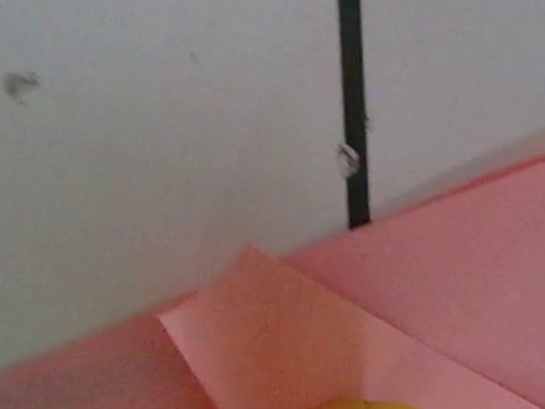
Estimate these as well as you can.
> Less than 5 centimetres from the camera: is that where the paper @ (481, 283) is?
no
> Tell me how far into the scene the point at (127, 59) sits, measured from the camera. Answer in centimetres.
7.7
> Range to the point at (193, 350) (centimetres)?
8.3
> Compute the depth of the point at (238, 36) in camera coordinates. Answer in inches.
3.3
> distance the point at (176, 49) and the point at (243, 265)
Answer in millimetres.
26
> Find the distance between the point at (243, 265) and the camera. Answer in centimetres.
8.6
